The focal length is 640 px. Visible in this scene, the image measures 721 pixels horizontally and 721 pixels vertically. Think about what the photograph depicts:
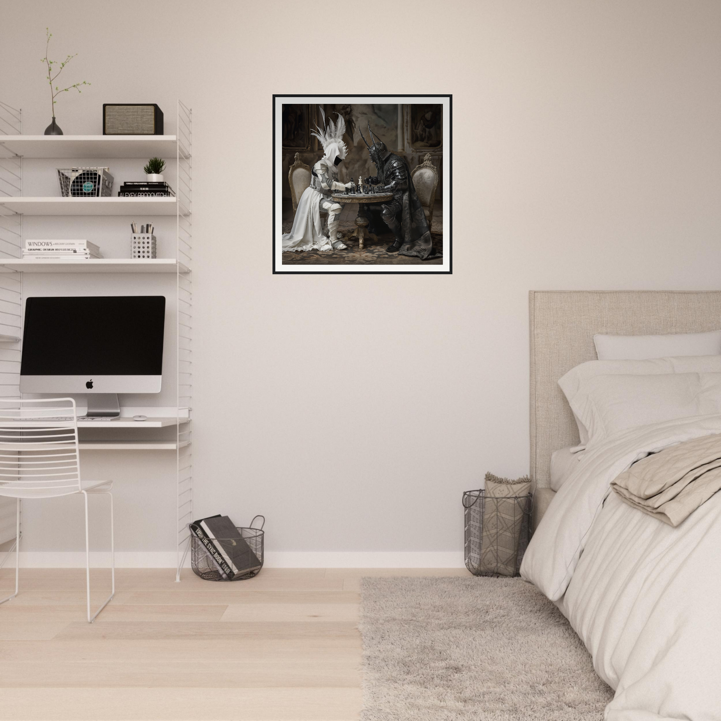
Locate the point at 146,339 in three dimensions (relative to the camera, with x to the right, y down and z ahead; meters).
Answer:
(-1.00, -0.10, 3.00)

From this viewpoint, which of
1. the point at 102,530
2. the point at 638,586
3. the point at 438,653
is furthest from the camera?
the point at 102,530

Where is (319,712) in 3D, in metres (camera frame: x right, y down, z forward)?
(-0.11, 0.93, 1.70)

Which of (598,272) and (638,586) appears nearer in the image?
(638,586)

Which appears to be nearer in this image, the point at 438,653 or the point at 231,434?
the point at 438,653

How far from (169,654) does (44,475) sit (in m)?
0.79

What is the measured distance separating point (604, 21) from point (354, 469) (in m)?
2.51

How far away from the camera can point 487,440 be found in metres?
3.14

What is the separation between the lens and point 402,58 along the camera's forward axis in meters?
3.15

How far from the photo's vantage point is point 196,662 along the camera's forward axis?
6.61 feet

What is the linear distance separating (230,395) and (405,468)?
929 millimetres

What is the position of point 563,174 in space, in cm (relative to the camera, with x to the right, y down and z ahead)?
(99, -91, 315)

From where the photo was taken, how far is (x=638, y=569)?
1665 millimetres

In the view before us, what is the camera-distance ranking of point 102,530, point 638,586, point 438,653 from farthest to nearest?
1. point 102,530
2. point 438,653
3. point 638,586

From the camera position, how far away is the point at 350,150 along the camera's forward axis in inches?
125

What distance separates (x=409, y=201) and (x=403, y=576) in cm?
179

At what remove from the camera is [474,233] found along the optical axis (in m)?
3.15

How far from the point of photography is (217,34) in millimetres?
3156

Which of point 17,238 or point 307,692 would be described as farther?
point 17,238

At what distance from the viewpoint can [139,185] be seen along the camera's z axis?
2965mm

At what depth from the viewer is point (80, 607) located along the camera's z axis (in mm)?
2541

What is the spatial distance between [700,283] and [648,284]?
0.86 ft

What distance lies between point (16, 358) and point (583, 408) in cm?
269
